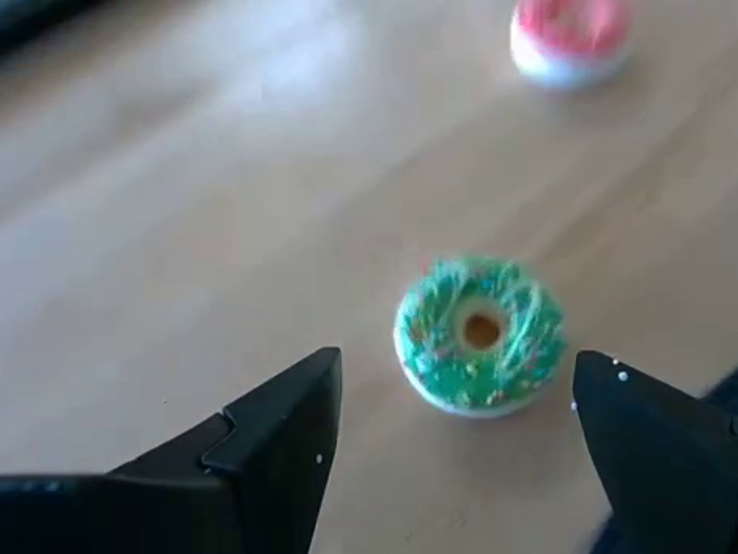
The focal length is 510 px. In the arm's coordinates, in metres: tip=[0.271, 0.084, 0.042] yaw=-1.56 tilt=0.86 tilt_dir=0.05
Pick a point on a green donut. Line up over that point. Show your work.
Green donut: at (477, 334)
Where the gripper would land: (465, 420)
Gap right in the image ≈ 0.004 m
Gap up in the image ≈ 0.024 m
Image right, in the arm's axes = (cos(yaw), sin(yaw)) = (cos(-1.56), sin(-1.56)) = (0.011, -1.000)
Image up, in the arm's axes = (-sin(yaw), cos(yaw)) = (1.000, 0.011)
Move = gap right × image right + gap up × image up = 0.004 × (0.011, -1.000) + 0.024 × (1.000, 0.011) = (0.024, -0.004) m
Target = tip + move = (0.271, 0.084) + (0.024, -0.004) = (0.295, 0.080) m
Distance to move = √(0.024² + (-0.004)²) = 0.024 m
Lined up before moving (within 0.02 m)? 0.024 ≥ 0.02, so no
